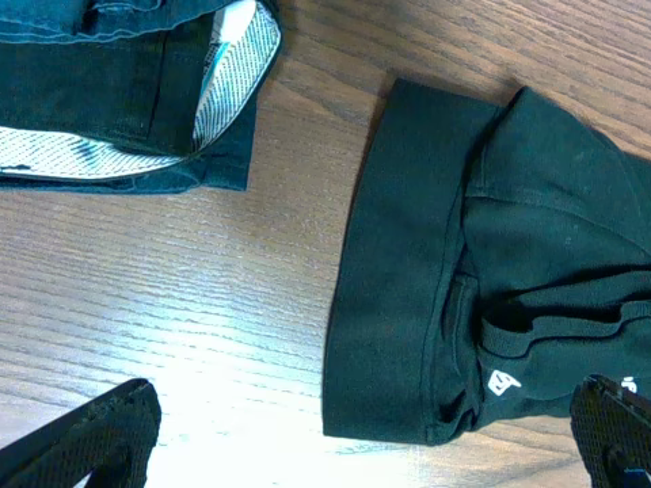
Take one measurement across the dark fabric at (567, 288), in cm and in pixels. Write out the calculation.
Actual size ≈ 18.7 cm
Edge pixels: (559, 414), (579, 122)
Size in the image = √((579 - 559)² + (414 - 122)²) = 293 px
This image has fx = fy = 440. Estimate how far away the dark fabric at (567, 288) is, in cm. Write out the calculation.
Distance = focal length × actual size / size in the image = 440 × 18.7 / 293 = 28.1 cm
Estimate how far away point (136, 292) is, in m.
0.232
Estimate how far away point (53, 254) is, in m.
0.223
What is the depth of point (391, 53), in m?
0.259
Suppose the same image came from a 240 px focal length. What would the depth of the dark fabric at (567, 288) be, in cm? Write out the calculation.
Distance = focal length × actual size / size in the image = 240 × 18.7 / 293 = 15.3 cm
